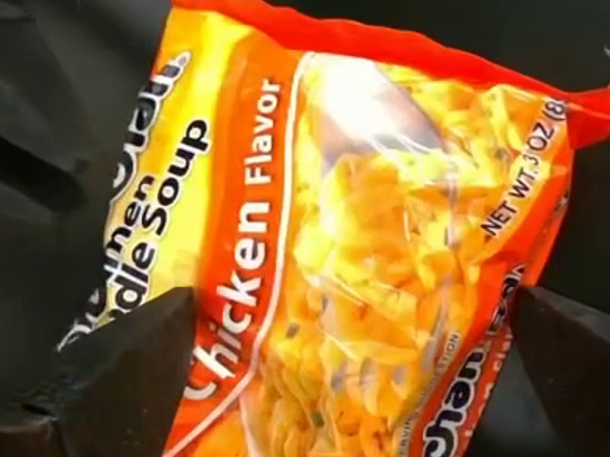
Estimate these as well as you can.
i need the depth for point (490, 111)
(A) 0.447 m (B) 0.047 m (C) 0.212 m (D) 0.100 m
D
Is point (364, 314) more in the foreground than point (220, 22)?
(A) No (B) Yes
B
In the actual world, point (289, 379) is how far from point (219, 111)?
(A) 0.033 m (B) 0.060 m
B
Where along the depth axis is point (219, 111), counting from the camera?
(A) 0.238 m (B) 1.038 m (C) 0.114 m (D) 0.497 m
C
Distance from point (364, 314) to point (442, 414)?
0.027 m
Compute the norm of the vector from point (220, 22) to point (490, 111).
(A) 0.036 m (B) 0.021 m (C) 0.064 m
C
